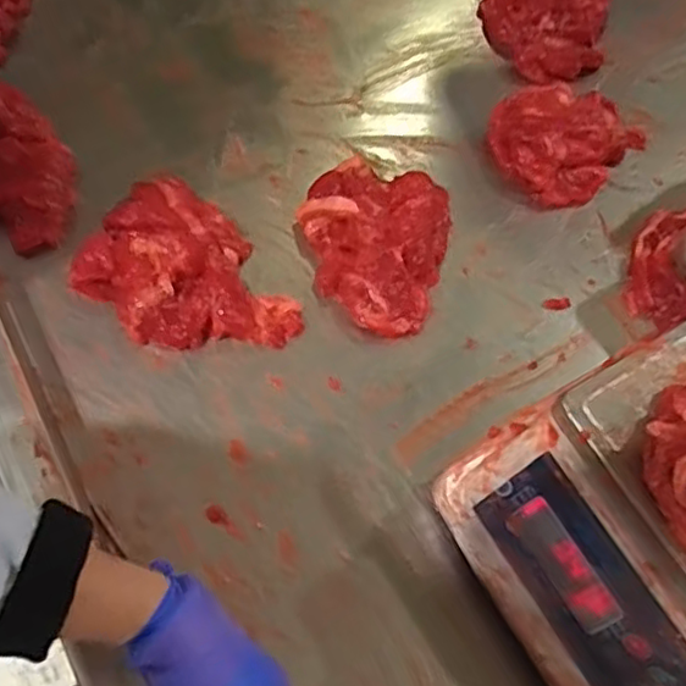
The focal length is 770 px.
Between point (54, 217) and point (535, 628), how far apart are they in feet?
1.625

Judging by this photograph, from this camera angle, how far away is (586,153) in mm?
709

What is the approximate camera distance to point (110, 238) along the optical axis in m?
0.623

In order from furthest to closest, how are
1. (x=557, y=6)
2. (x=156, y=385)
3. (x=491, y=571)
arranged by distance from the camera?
1. (x=557, y=6)
2. (x=156, y=385)
3. (x=491, y=571)

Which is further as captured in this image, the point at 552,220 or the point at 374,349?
the point at 552,220

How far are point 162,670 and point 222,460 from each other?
19.3 centimetres

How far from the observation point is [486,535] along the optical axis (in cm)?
51.5

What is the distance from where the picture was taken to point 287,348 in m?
0.621

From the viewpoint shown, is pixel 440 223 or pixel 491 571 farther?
pixel 440 223

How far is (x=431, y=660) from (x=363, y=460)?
14.8 cm

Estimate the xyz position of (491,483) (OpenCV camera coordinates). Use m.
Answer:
(0.100, 0.095, 0.514)

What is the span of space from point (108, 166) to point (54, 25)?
0.182 metres

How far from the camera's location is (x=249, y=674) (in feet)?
1.334

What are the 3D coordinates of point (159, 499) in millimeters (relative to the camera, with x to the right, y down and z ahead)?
(-133, 113, 553)

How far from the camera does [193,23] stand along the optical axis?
80.0 centimetres

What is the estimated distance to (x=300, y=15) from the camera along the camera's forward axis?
813 millimetres

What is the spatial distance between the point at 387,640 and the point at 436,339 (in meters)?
0.240

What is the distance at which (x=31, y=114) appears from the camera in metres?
0.670

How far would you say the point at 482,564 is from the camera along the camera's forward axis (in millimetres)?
517

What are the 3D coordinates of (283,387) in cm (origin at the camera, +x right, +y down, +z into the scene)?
(-4.7, 3.5, 60.1)

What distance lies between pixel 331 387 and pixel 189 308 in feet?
0.420

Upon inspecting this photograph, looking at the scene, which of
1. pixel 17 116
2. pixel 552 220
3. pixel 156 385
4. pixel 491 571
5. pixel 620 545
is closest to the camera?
pixel 620 545

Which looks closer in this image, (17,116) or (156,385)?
(156,385)
